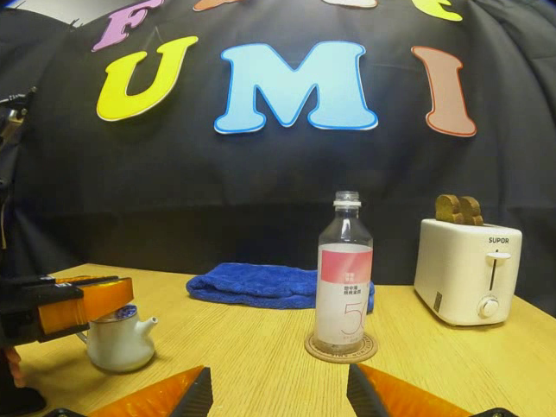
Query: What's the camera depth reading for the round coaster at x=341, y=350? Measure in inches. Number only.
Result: 10.3
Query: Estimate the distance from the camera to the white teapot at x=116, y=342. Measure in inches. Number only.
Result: 8.0
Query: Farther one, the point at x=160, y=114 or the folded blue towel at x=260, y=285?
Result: point at x=160, y=114
